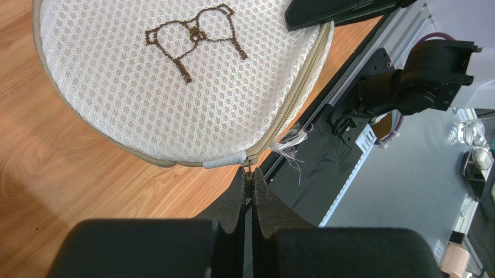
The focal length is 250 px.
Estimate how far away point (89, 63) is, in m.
0.136
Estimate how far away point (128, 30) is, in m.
0.143
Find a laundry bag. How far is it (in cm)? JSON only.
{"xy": [186, 74], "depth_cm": 14.6}
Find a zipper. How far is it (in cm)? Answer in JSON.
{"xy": [303, 79], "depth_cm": 15.6}
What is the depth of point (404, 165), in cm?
51.0
